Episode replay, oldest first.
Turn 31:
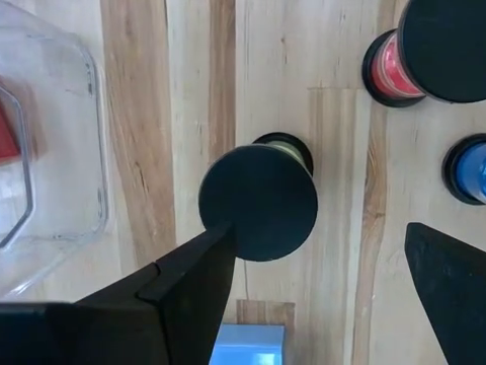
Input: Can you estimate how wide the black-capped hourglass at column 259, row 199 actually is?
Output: approximately 4.6 centimetres
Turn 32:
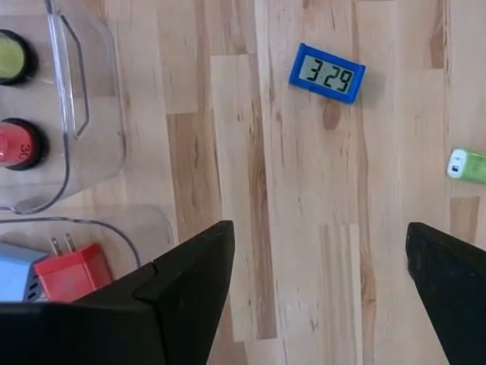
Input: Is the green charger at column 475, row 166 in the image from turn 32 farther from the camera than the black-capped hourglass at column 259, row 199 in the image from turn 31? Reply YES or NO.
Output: YES
